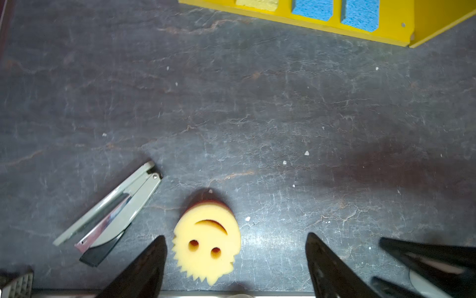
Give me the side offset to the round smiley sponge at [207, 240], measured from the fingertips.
left by 4.2 centimeters
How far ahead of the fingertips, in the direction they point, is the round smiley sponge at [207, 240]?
roughly 9.9 centimeters
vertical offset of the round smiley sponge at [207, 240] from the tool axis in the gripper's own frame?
down by 13.5 centimeters
